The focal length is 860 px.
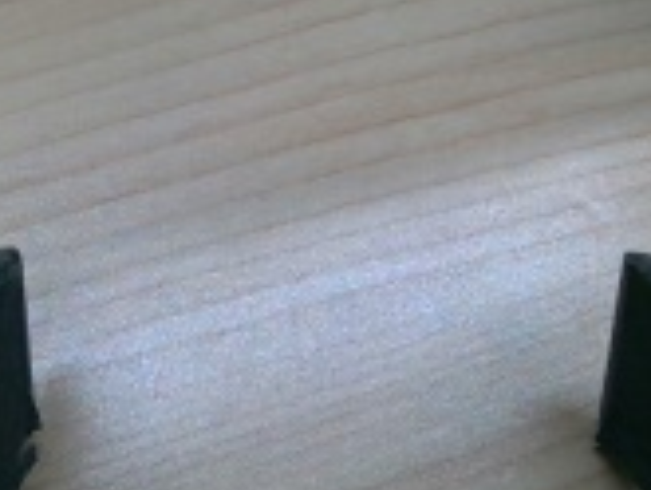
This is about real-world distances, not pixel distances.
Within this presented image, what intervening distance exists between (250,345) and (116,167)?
0.111ft

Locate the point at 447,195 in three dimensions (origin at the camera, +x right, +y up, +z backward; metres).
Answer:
(0.017, 0.007, -0.124)

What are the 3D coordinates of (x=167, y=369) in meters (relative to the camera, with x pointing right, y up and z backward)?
(-0.020, -0.016, -0.107)

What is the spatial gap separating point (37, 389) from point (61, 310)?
11 mm

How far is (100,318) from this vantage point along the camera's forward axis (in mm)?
110

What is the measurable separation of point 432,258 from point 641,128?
0.041 m

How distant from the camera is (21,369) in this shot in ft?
0.274

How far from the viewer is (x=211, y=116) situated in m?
0.128

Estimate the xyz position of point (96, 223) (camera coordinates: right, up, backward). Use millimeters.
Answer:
(-32, 3, -117)

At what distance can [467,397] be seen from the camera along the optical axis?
0.109m

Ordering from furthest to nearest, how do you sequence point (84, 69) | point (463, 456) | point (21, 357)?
point (84, 69), point (463, 456), point (21, 357)

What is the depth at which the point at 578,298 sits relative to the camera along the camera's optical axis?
118 mm

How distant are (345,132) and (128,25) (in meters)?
0.040

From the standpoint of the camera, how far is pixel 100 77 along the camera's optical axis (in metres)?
0.130

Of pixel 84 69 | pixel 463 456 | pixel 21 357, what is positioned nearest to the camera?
pixel 21 357

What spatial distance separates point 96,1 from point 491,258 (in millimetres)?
75

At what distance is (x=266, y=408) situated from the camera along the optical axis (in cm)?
10.6

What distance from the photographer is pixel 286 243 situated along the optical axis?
0.118 metres

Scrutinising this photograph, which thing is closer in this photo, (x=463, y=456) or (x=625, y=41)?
(x=463, y=456)

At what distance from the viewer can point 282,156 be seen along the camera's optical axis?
0.125m

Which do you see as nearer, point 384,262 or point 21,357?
point 21,357

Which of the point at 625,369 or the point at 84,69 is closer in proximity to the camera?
the point at 625,369

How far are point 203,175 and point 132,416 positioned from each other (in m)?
0.037
